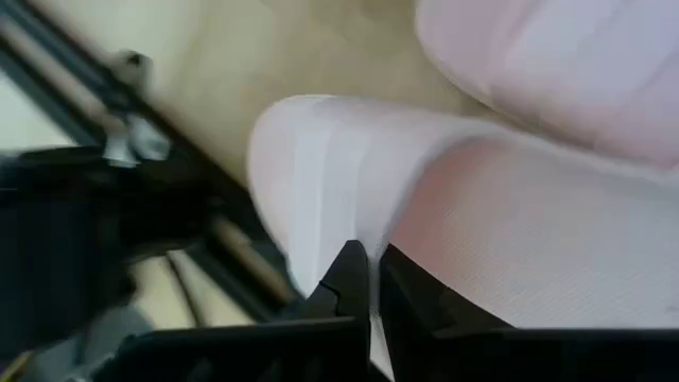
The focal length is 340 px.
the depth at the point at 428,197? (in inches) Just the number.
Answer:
5.5
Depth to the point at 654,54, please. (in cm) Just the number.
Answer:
13.9
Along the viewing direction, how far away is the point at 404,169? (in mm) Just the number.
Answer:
97
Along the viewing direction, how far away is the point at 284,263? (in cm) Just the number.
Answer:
23.1
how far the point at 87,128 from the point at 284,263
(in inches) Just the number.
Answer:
8.9
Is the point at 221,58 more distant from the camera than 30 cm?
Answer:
No
